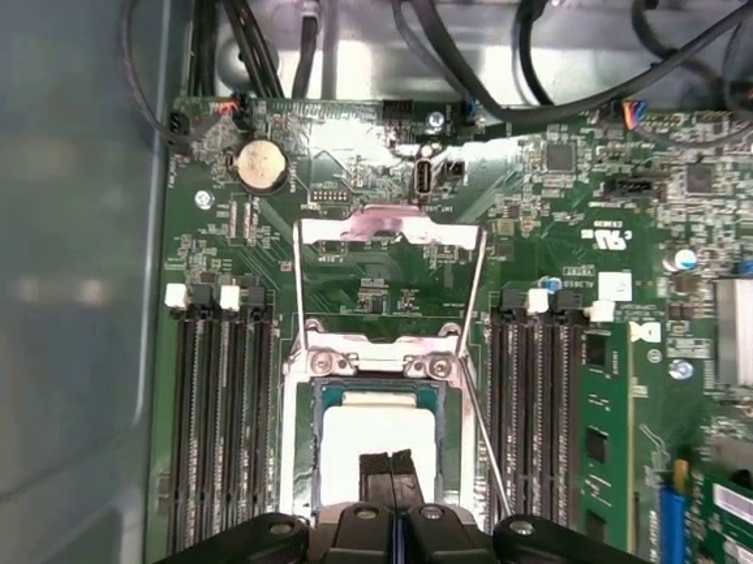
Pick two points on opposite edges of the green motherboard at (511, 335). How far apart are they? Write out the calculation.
Actual span ≈ 22.9 cm
Edges: (159, 329), (744, 340)
Span in pixels = √((744 - 159)² + (340 - 329)²) = 585 px
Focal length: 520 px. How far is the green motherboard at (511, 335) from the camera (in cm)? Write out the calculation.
Depth = focal length · actual span / span in pixels = 520 · 22.9 / 585 = 20.4 cm
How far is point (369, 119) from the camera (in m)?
0.21
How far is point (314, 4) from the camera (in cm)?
23.1
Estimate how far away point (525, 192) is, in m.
0.21
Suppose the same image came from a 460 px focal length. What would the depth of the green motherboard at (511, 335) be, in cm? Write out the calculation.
Depth = focal length · actual span / span in pixels = 460 · 22.9 / 585 = 18.0 cm
